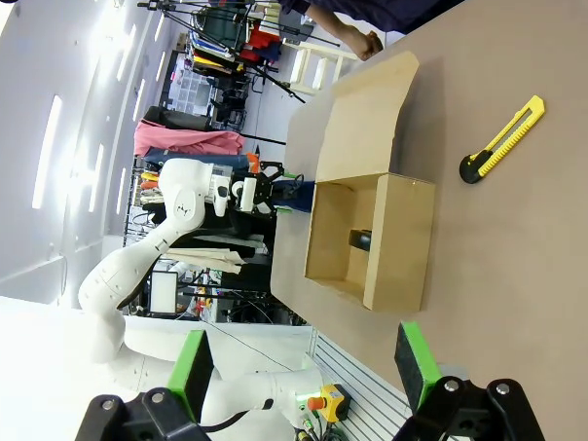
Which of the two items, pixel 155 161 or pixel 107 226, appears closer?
pixel 155 161

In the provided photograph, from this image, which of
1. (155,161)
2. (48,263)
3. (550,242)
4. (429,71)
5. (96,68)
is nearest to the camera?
(550,242)

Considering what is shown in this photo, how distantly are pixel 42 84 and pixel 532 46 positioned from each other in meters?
3.468

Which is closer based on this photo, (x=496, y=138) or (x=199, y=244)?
(x=496, y=138)

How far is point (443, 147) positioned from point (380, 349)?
33.3cm

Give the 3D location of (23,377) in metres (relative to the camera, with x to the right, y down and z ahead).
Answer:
(-1.283, 0.724, 1.193)

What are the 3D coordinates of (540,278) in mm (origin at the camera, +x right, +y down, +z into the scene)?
(249, 57, 292)

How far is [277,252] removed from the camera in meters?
1.104

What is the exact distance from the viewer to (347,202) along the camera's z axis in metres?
0.677

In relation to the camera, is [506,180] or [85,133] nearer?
[506,180]

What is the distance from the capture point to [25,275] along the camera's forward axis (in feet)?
8.619

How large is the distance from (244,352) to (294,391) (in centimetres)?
89.5

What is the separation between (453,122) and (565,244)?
0.783ft

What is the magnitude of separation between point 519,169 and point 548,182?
43 mm

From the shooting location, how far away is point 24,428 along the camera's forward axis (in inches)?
37.31

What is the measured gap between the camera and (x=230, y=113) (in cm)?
702.0

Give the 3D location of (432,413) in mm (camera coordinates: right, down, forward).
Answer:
(43, 59, 92)

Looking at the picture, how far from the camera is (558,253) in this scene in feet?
0.903

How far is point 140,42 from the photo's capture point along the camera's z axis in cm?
523.7

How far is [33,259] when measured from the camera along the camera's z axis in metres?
2.816

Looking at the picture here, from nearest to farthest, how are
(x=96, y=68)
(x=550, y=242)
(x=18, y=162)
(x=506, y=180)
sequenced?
(x=550, y=242) → (x=506, y=180) → (x=18, y=162) → (x=96, y=68)

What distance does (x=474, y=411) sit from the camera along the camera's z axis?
0.091 meters

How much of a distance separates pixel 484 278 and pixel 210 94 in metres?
6.947
